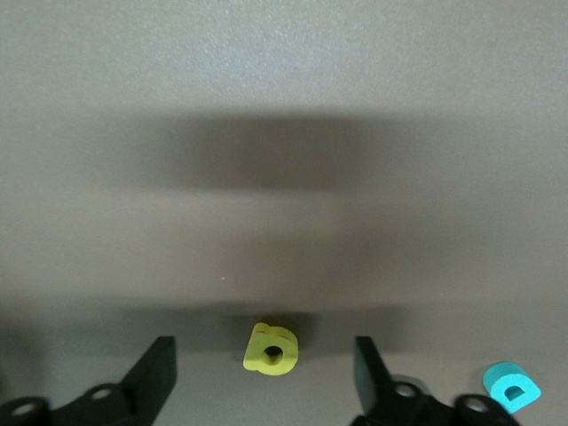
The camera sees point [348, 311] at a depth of 17 centimeters.
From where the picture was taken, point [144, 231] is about 15 centimeters away.
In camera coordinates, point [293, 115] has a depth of 14 centimeters.
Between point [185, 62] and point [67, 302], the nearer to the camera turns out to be point [185, 62].
